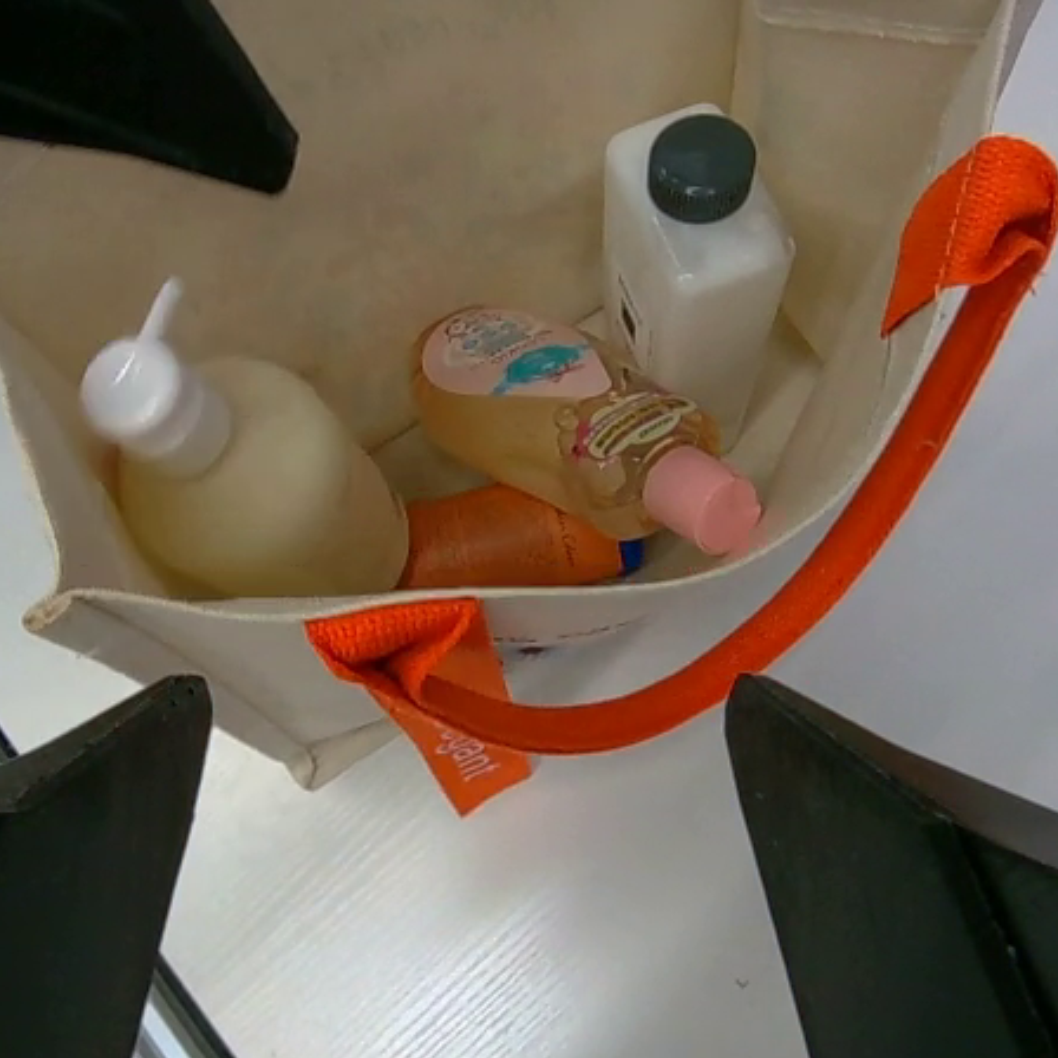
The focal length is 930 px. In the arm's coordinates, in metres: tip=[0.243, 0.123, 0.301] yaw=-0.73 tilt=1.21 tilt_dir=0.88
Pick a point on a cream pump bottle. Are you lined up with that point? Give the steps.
Cream pump bottle: at (242, 485)
Spot straight below the gripper: (547, 829)
Error right in the picture: about -0.081 m
Error up in the picture: about 0.089 m
Picture right, in the arm's axes = (cos(yaw), sin(yaw)) = (cos(-0.73), sin(-0.73)) = (0.745, -0.667)
Picture up, in the arm's axes = (-sin(yaw), cos(yaw)) = (0.667, 0.745)
Move = error right * picture right + error up * picture up = -0.081 * (0.745, -0.667) + 0.089 * (0.667, 0.745) = (-0.001, 0.120) m
Target = tip + move = (0.243, 0.123) + (-0.001, 0.120) = (0.242, 0.243) m
Distance to move = sqrt((-0.001)^2 + 0.120^2) = 0.120 m
Lined up (within 0.02 m)? 0.120 >= 0.02, so no
